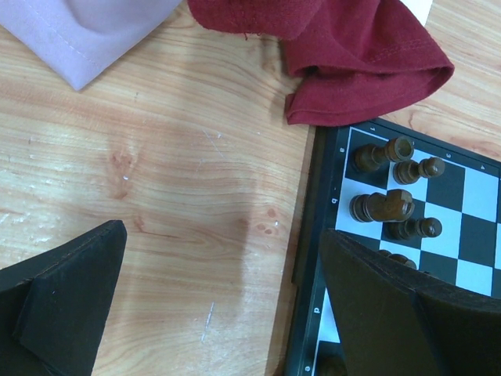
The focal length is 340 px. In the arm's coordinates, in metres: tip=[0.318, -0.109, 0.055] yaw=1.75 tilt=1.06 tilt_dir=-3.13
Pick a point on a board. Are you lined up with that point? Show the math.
Board: pixel (485, 199)
Where the gripper would land, going straight down: (199, 236)
Gap right in the image ≈ 0.198 m
Gap up in the image ≈ 0.029 m
Image right, in the arm's axes = (cos(yaw), sin(yaw)) = (cos(1.75), sin(1.75)) = (-0.178, 0.984)
Image up, in the arm's axes = (-sin(yaw), cos(yaw)) = (-0.984, -0.178)
Move = gap right * image right + gap up * image up = 0.198 * (-0.178, 0.984) + 0.029 * (-0.984, -0.178) = (-0.064, 0.190) m
New position = tip + move = (0.318, -0.109) + (-0.064, 0.190) = (0.254, 0.081) m
Length of the move = sqrt((-0.064)^2 + 0.190^2) = 0.200 m
Lined up (within 0.02 m)? 0.200 >= 0.02, so no
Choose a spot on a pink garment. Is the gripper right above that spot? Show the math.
Pink garment: pixel (79, 33)
Where the gripper would land, going straight down: (199, 236)
Gap right in the image ≈ -0.068 m
Gap up in the image ≈ 0.094 m
Image right, in the arm's axes = (cos(yaw), sin(yaw)) = (cos(1.75), sin(1.75)) = (-0.178, 0.984)
Image up, in the arm's axes = (-sin(yaw), cos(yaw)) = (-0.984, -0.178)
Move = gap right * image right + gap up * image up = -0.068 * (-0.178, 0.984) + 0.094 * (-0.984, -0.178) = (-0.080, -0.084) m
New position = tip + move = (0.318, -0.109) + (-0.080, -0.084) = (0.238, -0.193) m
Length of the move = sqrt((-0.080)^2 + (-0.084)^2) = 0.116 m
Lined up (within 0.02 m)? 0.116 >= 0.02, so no
